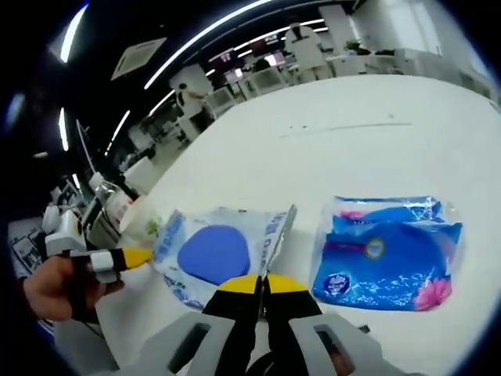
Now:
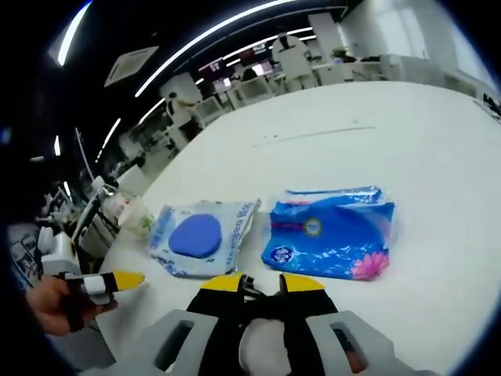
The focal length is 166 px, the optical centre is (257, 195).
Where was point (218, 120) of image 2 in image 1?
[231, 110]
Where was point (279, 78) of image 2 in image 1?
[292, 69]
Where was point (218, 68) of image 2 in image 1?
[229, 59]
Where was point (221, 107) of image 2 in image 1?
[233, 98]
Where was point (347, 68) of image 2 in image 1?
[361, 61]
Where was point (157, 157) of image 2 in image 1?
[168, 149]
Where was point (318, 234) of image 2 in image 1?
[379, 257]
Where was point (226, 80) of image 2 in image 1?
[238, 70]
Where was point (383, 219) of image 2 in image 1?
[449, 241]
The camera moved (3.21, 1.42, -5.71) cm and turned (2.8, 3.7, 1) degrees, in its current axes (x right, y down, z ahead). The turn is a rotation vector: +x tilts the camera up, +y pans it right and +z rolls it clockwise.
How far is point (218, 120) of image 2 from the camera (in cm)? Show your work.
In image 1: (231, 110)
Lens distortion: too large to triangulate
Depth by eye ≈ 90.2 cm
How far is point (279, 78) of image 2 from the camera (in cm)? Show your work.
In image 1: (292, 69)
Lens distortion: too large to triangulate
Depth by eye ≈ 238.9 cm
